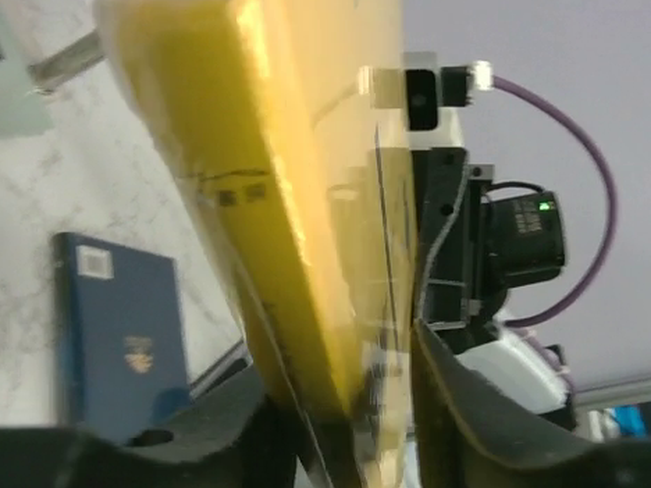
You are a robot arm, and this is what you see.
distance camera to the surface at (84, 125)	65.1 cm.
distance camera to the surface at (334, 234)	7.4 cm.
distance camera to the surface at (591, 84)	70.5 cm.
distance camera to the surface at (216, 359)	73.5 cm.
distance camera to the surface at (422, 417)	10.2 cm.
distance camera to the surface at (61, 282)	54.9 cm.
